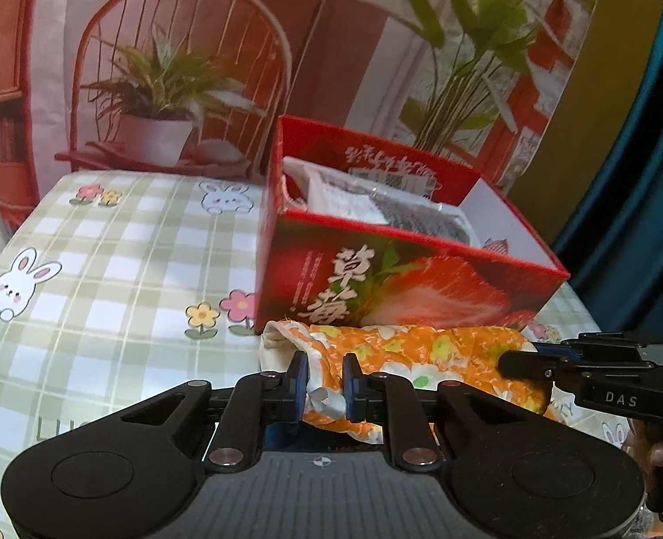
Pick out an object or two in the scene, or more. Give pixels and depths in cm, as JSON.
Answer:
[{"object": "checked tablecloth", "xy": [109, 257], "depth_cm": 28.5}]

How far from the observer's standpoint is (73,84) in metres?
0.376

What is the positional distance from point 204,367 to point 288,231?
0.417 feet

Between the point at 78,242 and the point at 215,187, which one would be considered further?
the point at 215,187

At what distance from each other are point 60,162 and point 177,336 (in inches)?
21.43

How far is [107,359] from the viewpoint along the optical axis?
0.689 feet

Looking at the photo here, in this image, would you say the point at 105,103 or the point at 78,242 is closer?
the point at 78,242

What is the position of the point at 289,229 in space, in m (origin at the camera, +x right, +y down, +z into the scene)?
(-0.027, -0.026, 0.207)

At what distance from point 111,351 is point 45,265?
143 millimetres

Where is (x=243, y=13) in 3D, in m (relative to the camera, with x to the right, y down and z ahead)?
(-0.123, -0.378, 0.364)

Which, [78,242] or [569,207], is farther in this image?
[569,207]

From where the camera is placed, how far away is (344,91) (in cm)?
48.3

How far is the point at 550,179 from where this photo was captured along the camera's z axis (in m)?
0.630

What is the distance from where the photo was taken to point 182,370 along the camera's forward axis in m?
0.229

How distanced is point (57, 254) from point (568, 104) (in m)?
0.875

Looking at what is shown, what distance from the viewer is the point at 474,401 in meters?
0.084

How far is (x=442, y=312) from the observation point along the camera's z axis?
0.288 metres

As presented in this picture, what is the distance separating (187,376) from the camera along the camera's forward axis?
227mm
